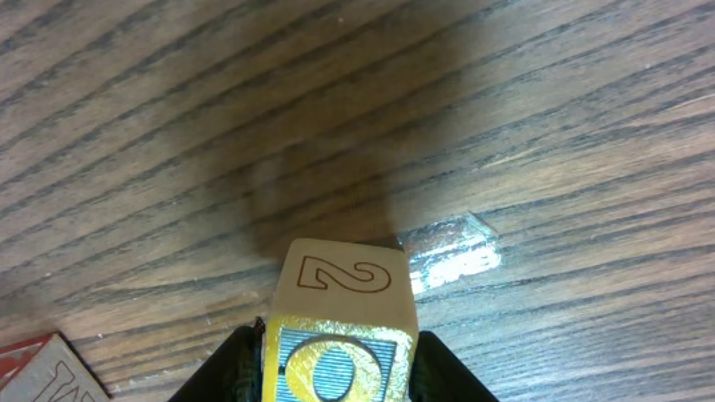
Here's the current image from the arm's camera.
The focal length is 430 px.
### distance from camera to the spot at column 270, row 349? I need it in metres. Digits only.
0.088

### Checking: how far is the spot at column 165, row 206 from my camera right now? I need it in metres. Digits only.
0.107

### Please tell me the depth of the spot at column 687, row 199 as seen from the camera. I need it in metres. Digits only.
0.104

### Depth-wise, the spot at column 103, row 326 or the spot at column 659, row 184: which comes first?
spot at column 659, row 184

### How far into the scene is the spot at column 649, row 328, counting from the camera? I need it in metres. Digits only.
0.120

